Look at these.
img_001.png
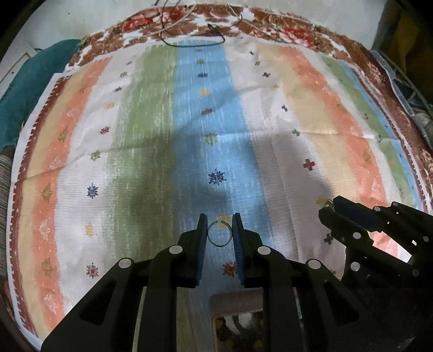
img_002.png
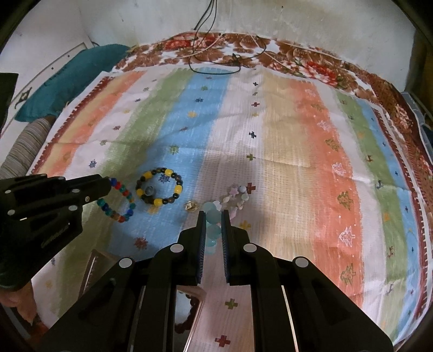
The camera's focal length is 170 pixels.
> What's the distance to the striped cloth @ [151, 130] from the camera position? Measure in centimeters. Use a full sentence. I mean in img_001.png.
In camera coordinates, the striped cloth @ [151, 130] has a depth of 24.0 cm.
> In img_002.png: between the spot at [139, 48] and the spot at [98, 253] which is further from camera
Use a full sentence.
Looking at the spot at [139, 48] and the spot at [98, 253], the one further back is the spot at [139, 48].
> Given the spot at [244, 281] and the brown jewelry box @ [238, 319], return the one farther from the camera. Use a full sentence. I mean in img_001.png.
Of the pair the spot at [244, 281] and the brown jewelry box @ [238, 319], the one farther out is the brown jewelry box @ [238, 319].
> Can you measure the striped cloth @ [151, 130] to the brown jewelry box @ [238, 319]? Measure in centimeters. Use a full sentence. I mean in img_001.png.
A straight line from the striped cloth @ [151, 130] to the brown jewelry box @ [238, 319] would be 29.4 cm long.
